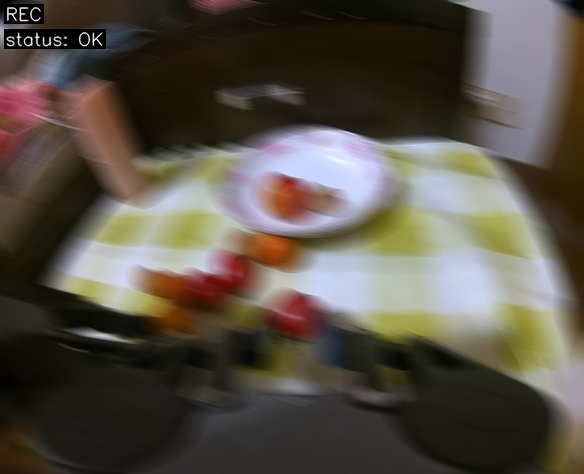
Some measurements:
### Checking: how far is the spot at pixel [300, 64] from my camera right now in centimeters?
~28.3 cm

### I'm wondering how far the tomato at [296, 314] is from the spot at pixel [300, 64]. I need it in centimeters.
~30.6 cm

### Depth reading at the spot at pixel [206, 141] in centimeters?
~40.6 cm

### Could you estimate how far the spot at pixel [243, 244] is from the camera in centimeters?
~24.1 cm

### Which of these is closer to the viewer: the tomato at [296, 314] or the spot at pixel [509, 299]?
the tomato at [296, 314]

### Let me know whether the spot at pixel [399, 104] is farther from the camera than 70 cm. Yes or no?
no

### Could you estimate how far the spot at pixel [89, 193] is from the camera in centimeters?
~36.4 cm

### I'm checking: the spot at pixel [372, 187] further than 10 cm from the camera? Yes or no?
yes

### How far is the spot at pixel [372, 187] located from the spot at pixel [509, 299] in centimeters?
~17.8 cm

